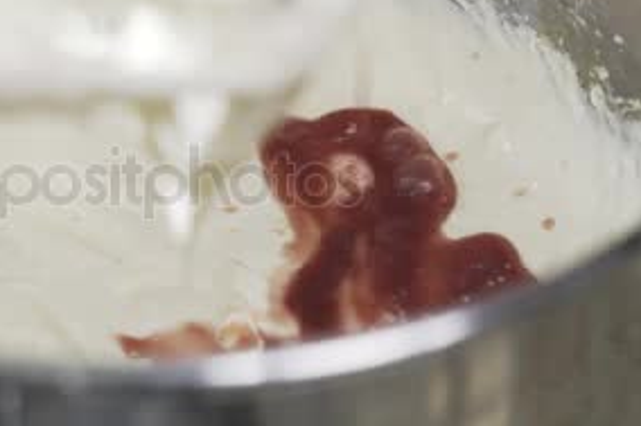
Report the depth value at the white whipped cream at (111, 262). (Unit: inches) 16.2 inches.
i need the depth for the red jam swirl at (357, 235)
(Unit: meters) 0.404 meters.
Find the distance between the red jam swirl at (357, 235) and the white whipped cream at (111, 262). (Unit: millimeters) 42 millimeters.
